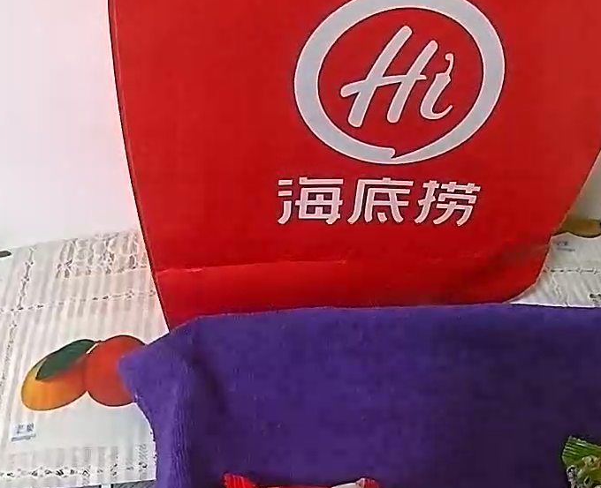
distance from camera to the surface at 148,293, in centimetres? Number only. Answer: 34
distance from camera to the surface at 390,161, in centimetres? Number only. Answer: 24
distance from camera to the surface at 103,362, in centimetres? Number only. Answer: 30
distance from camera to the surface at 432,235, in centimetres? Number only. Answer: 27
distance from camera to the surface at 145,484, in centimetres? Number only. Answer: 24
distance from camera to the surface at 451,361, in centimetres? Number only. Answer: 27
